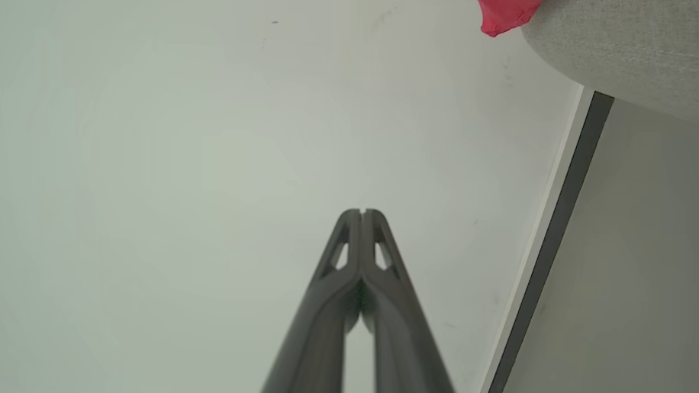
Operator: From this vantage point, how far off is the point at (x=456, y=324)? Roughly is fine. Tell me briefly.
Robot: Approximately 87 centimetres.
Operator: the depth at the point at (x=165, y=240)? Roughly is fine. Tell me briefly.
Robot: 74 centimetres or so.
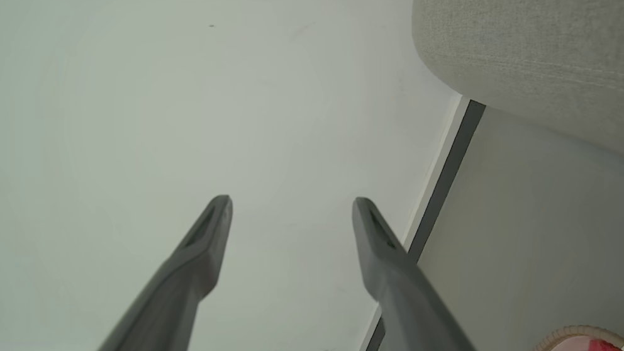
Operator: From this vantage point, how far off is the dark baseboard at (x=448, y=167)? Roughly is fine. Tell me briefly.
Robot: Approximately 75 centimetres.
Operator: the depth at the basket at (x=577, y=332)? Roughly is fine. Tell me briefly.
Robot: 33 centimetres or so.
